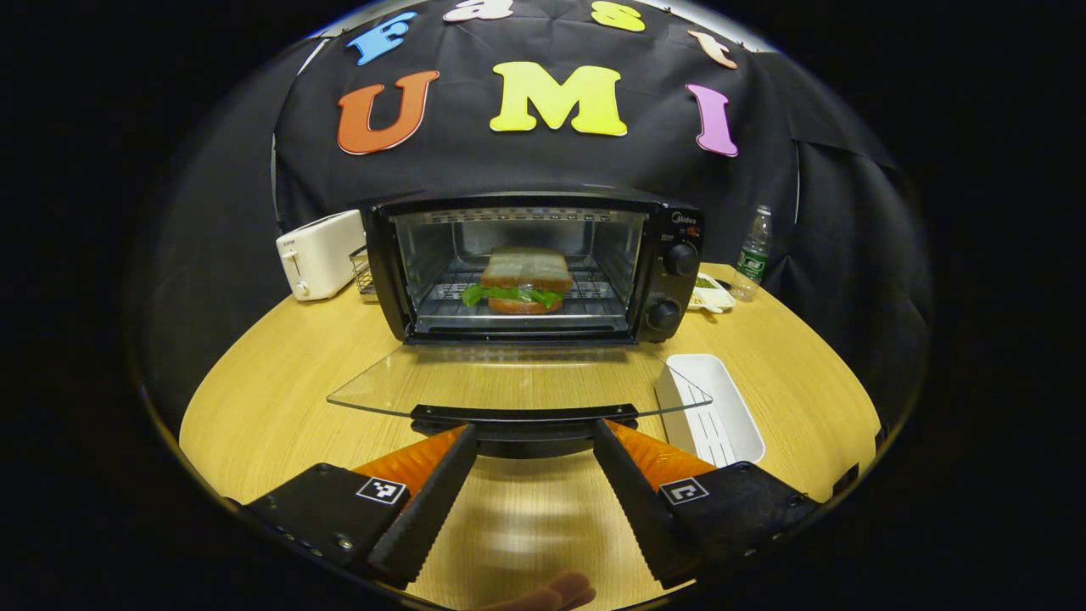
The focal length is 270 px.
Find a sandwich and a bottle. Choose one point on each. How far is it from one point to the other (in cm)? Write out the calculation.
Sandwich: pixel (526, 283), depth ≈ 27.7 cm
Bottle: pixel (756, 244), depth ≈ 36.2 cm
Gap across the image ≈ 42.2 cm
Depth gap = 36.2 − 27.7 = 8.5 cm
Total distance = √(gap across the image² + depth gap²) = √(42.2² + 8.5²) = 43.0 cm
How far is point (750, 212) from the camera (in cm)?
60.9
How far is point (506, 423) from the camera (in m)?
0.14
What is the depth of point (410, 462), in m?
0.09
